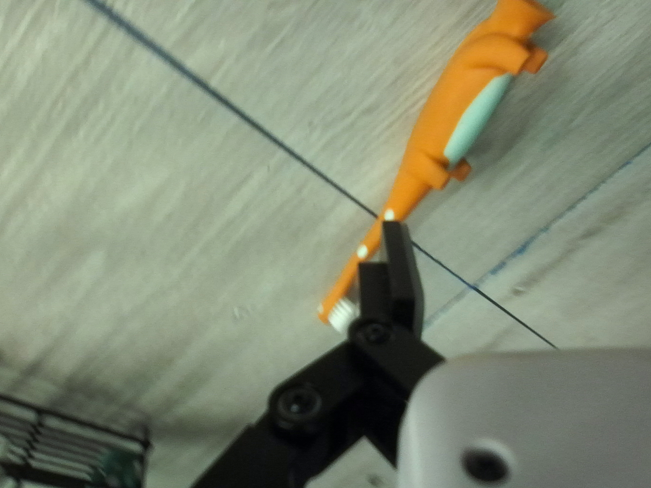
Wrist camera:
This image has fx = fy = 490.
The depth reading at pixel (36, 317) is 23 centimeters.
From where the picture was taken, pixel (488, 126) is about 21 centimeters away.
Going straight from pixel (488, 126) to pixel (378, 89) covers 5 centimeters.
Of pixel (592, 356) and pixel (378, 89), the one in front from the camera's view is pixel (592, 356).
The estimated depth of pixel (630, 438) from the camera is 7 centimeters.
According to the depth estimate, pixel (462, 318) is 29 centimeters from the camera.
